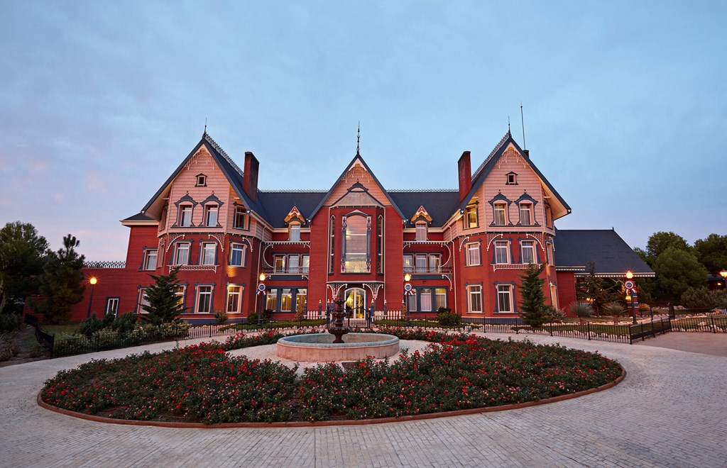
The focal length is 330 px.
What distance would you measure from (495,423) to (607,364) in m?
7.10

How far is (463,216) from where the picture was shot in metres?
32.2

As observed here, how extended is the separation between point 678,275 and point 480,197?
38302mm

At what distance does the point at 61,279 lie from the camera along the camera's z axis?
27000mm

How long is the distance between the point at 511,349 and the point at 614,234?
35.4 meters

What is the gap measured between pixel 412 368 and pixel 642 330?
1626cm

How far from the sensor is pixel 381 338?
1612 centimetres

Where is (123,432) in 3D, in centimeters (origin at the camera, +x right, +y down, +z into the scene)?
(-513, 423, 711)

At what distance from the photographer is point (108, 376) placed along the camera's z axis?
11.2m

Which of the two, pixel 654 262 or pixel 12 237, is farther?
pixel 654 262

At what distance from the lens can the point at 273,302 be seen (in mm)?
33406

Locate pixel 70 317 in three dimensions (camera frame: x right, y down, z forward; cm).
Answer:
(-2422, 690, 2758)

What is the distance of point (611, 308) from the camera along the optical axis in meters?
28.6

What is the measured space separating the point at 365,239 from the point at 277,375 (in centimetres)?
2333

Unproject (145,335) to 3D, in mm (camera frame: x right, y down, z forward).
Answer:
(-12438, 5804, 19000)

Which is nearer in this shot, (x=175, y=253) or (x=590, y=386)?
(x=590, y=386)

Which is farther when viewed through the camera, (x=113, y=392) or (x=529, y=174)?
(x=529, y=174)

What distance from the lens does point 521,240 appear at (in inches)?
1171

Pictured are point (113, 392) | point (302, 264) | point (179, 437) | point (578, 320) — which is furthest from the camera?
point (302, 264)

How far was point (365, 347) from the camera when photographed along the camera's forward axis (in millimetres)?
13000

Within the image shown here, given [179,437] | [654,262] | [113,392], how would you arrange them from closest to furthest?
[179,437] → [113,392] → [654,262]

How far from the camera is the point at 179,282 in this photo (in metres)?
29.2

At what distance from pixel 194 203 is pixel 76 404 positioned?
25.0 m
